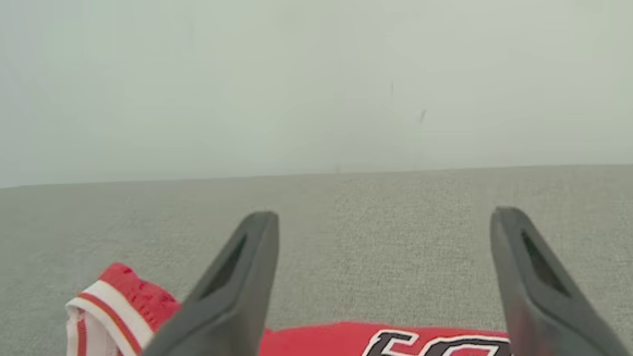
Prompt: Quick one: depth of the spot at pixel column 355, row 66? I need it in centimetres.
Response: Roughly 61.7 centimetres from the viewpoint.

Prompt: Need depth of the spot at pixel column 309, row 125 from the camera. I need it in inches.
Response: Somewhere near 26.3 inches.

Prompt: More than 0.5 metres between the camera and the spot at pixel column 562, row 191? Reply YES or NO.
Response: NO

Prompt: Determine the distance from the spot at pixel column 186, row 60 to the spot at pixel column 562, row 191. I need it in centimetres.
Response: I'd say 48.1 centimetres.

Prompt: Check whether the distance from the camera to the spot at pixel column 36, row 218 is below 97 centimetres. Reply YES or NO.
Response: YES

